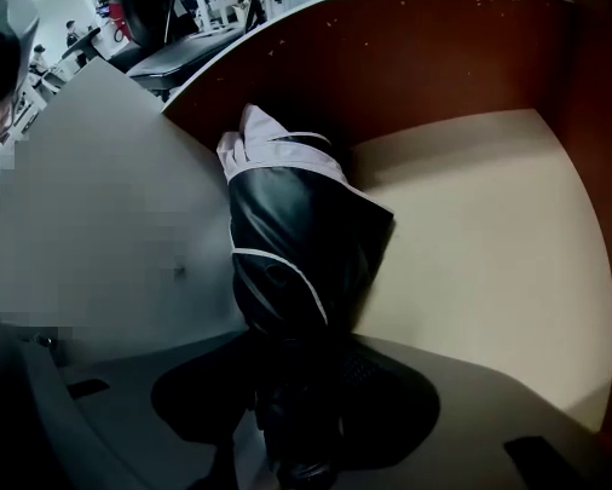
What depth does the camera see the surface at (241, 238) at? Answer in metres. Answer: 0.089m
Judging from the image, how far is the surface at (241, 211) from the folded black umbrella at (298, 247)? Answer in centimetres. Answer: 3.5cm
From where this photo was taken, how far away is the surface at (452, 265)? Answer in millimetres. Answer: 90mm
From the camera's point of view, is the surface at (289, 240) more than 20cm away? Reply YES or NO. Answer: NO
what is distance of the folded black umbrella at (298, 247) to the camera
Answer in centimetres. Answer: 8.1cm
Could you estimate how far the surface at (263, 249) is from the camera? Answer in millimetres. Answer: 82mm
